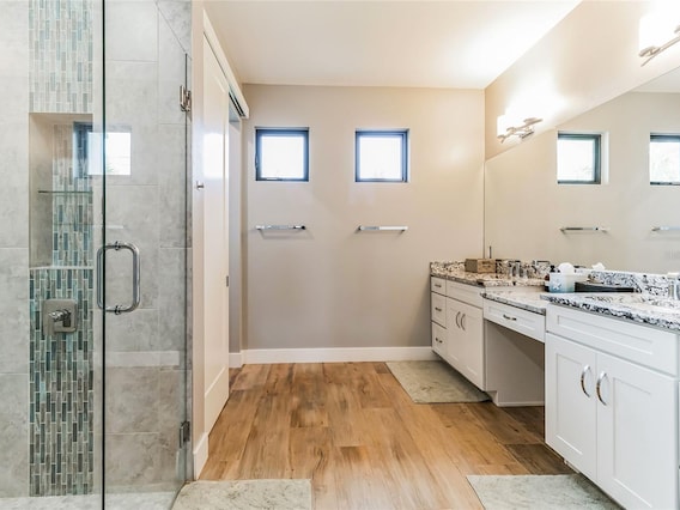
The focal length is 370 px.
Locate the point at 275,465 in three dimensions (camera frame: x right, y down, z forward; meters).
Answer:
(-0.33, 1.08, 1.89)

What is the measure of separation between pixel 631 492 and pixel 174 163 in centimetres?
230

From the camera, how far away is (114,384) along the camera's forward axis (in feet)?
4.76

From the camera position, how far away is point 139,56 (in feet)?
5.13

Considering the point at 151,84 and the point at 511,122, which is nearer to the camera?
the point at 151,84

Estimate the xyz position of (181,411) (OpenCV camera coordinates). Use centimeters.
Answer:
(-75, 73, 170)

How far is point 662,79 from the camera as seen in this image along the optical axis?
1.98 metres

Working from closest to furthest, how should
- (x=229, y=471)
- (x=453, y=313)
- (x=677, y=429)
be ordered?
(x=677, y=429)
(x=229, y=471)
(x=453, y=313)

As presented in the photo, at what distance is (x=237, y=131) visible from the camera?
11.0 feet

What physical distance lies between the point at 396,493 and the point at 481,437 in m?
0.78

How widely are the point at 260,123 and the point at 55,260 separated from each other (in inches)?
95.4

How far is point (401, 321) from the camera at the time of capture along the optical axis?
12.0 feet

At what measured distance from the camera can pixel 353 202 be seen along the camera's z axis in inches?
142

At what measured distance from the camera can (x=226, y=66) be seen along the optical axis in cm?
261

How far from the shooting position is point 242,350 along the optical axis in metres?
3.47

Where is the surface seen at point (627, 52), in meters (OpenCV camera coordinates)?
(1.69, -1.19, 2.24)

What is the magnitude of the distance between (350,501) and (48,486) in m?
1.28

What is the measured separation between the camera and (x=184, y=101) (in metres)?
1.75

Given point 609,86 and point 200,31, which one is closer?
point 200,31

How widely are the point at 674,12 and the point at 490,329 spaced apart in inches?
78.5

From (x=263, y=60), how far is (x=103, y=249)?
240 centimetres

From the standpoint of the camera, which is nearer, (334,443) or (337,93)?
(334,443)

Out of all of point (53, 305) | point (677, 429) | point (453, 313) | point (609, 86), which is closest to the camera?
point (677, 429)
